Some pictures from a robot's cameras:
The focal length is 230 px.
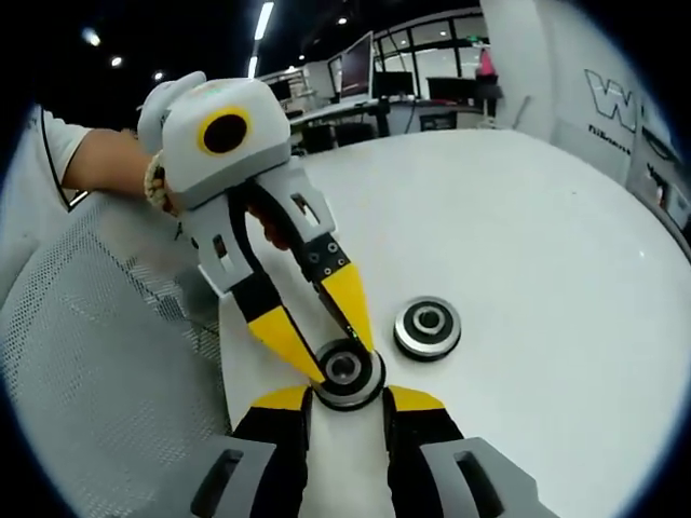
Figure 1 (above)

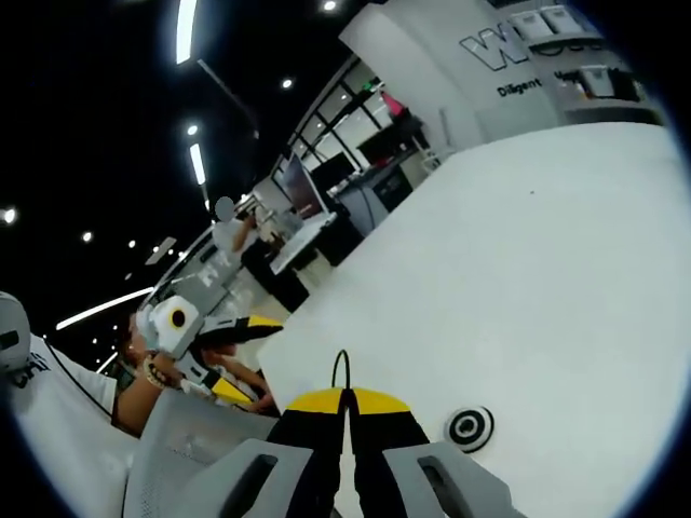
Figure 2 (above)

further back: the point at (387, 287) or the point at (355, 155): The point at (355, 155).
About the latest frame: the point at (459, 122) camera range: 163 cm.
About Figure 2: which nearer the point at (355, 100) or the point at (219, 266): The point at (355, 100).
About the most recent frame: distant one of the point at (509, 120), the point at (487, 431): The point at (509, 120).
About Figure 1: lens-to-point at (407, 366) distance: 13 cm.
